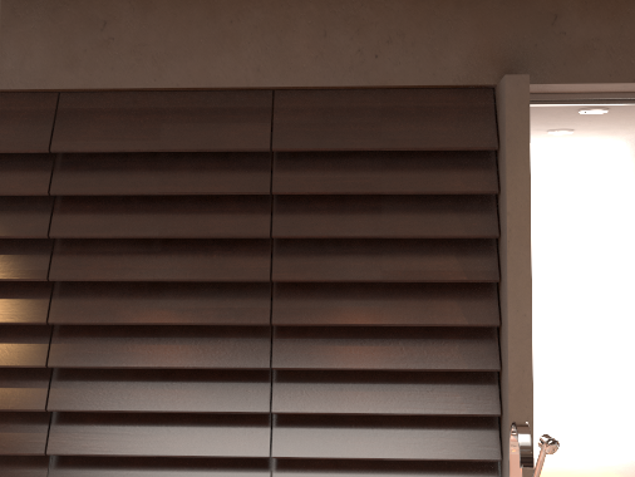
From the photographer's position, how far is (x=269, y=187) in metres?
4.84

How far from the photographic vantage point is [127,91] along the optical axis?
5015 mm

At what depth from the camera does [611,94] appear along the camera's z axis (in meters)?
5.13

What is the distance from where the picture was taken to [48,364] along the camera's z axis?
4.84 meters

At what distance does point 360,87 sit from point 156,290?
4.20 feet

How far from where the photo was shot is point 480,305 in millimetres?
4836

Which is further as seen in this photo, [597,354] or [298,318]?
[597,354]

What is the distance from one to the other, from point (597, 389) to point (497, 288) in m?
0.70

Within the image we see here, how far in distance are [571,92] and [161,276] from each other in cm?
204

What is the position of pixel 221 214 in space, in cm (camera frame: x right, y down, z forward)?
(-42, -11, 489)

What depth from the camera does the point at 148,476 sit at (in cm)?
486

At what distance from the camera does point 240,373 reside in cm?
490

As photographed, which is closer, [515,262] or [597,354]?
[515,262]

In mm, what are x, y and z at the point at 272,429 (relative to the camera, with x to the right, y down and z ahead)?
(-195, 830, 4860)

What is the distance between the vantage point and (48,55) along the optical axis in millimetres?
4951

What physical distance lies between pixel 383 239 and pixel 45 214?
1.50 metres

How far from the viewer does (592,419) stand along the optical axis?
513 centimetres

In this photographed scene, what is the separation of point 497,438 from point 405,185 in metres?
1.15

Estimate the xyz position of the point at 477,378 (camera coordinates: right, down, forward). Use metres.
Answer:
(0.69, 0.60, 4.86)

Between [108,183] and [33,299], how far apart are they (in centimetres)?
61
